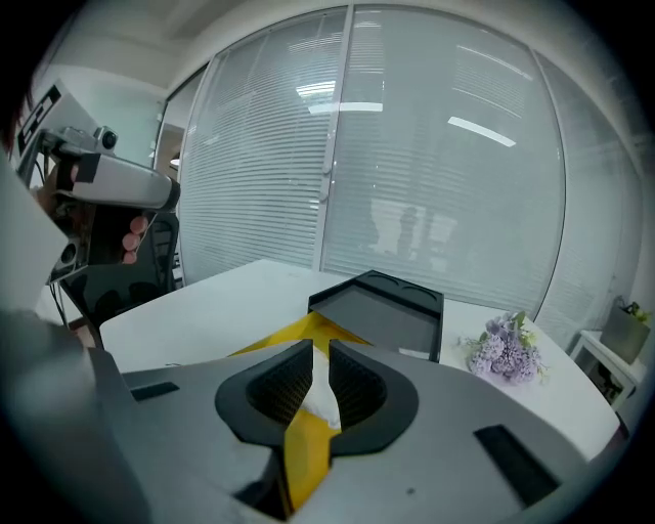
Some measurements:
The distance from the camera to the spot at (348,202) comes out to 50.7 cm.
The extra depth of the spot at (270,174) over the spot at (445,294) is 9.1 cm.
The camera is separated from the spot at (229,183) by 63.1 cm.
